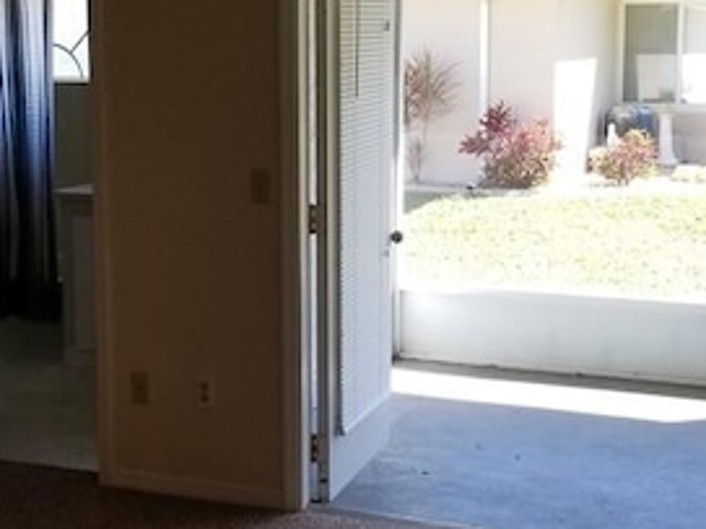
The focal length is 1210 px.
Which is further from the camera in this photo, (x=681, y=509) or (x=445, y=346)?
(x=445, y=346)

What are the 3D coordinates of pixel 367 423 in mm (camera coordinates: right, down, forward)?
(52, 604, 4631)

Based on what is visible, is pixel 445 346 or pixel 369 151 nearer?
pixel 369 151

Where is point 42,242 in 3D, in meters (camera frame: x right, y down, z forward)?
(-1.79, -0.13, 6.96)

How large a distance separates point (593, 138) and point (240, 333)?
6674mm

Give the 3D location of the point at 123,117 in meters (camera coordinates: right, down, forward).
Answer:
(-0.77, -0.49, 4.04)

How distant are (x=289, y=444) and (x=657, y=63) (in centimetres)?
715

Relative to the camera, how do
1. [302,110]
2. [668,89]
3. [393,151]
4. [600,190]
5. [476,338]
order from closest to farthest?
[302,110], [393,151], [476,338], [600,190], [668,89]

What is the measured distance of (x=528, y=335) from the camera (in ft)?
20.4

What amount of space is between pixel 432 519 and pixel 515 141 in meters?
5.33

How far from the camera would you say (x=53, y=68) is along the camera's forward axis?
681 centimetres

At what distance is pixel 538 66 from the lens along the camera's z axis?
9466mm

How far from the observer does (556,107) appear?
377 inches

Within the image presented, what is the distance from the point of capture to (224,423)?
4.14 meters

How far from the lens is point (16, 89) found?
6.75 metres

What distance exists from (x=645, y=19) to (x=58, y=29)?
5.40 metres

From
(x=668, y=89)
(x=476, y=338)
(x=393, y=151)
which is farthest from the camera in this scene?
(x=668, y=89)

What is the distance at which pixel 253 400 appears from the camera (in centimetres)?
409

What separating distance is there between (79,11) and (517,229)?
3.01m

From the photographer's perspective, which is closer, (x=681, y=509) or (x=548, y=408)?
(x=681, y=509)

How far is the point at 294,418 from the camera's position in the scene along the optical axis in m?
4.04

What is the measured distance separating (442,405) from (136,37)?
7.84ft

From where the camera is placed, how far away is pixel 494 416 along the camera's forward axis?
17.7 feet
